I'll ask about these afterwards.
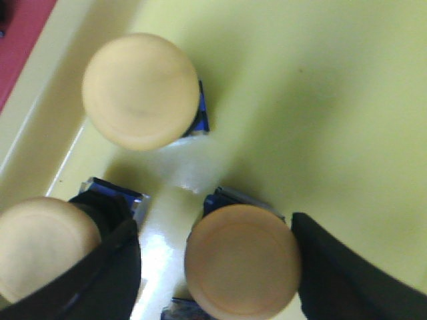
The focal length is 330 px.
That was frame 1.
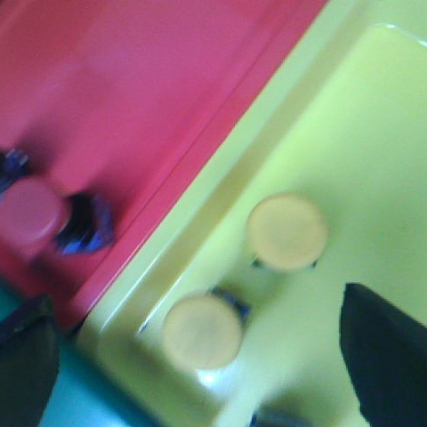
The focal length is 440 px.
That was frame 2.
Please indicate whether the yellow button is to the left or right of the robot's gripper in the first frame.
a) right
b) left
b)

